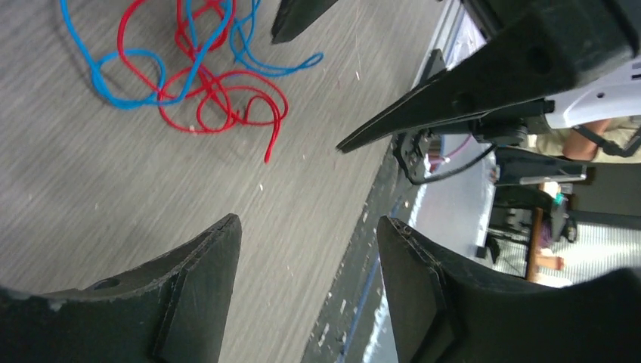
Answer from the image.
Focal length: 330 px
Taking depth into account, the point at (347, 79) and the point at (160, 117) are 18.4 cm apart.
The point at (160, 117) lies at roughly 16.8 cm from the camera.
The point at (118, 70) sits 15.1 cm from the camera.
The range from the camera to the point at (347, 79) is 30.3 cm.
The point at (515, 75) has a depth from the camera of 9.3 cm.
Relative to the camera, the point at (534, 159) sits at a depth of 85.4 cm.
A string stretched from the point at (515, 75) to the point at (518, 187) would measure 274.7 cm.
